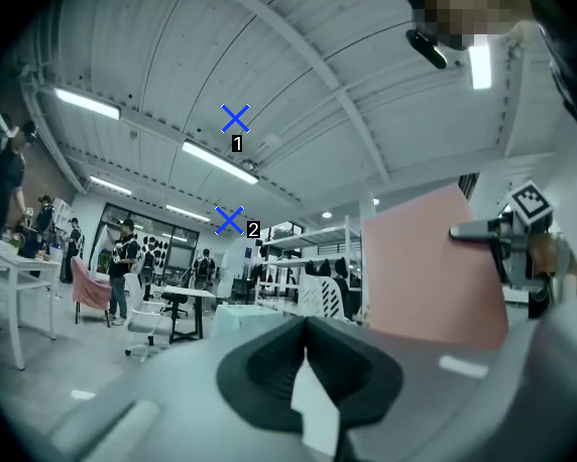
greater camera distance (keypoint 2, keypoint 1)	Keypoint 2.
